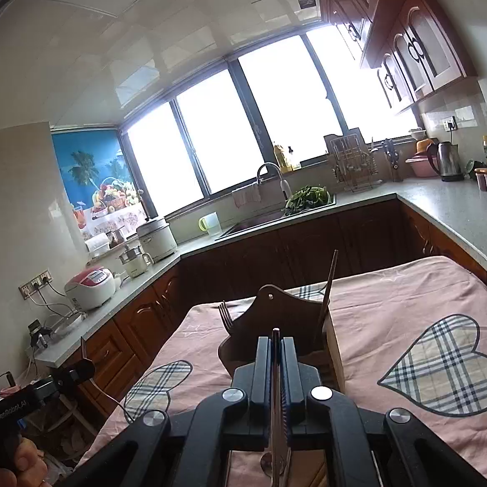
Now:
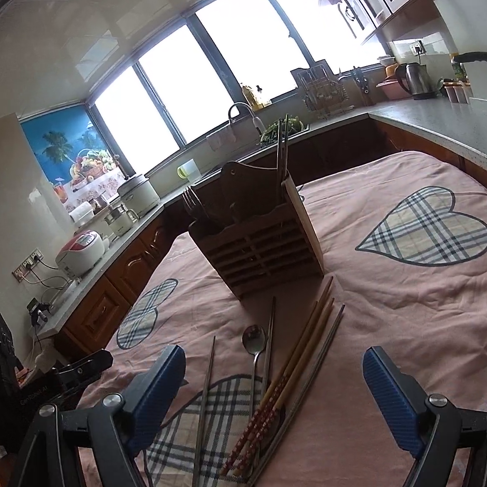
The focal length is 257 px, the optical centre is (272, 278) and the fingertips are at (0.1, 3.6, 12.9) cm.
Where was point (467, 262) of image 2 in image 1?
[478, 415]
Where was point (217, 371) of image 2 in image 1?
[234, 484]
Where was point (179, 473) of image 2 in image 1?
out of view
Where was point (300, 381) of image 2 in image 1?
out of view
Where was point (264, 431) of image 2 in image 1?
out of view
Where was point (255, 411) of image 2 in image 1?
out of view
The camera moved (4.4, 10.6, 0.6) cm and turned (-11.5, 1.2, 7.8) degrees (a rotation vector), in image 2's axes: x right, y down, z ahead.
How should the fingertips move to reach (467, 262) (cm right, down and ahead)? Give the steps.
Match in image 1: (478, 415)
Lens distortion: too large to triangulate
Depth by eye ≈ 22.9 cm
Right of the camera ≈ 22.1 cm
Down from the camera ≈ -1.7 cm
From the fingertips = (right, down, depth) − fingertips = (22.1, -1.7, 22.9) − (0.1, 3.6, 12.9) = (22.0, -5.3, 10.0) cm
Between the fingers? no
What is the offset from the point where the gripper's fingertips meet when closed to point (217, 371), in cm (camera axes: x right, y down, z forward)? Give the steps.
Match in image 1: (234, 484)
Lens distortion: too large to triangulate
Depth by eye ≈ 29.5 cm
Right of the camera ≈ -6.7 cm
Down from the camera ≈ 11.4 cm
From the fingertips = (right, down, depth) − fingertips = (-6.7, 11.4, 29.5) − (0.1, 3.6, 12.9) = (-6.8, 7.8, 16.6) cm
Between the fingers? no
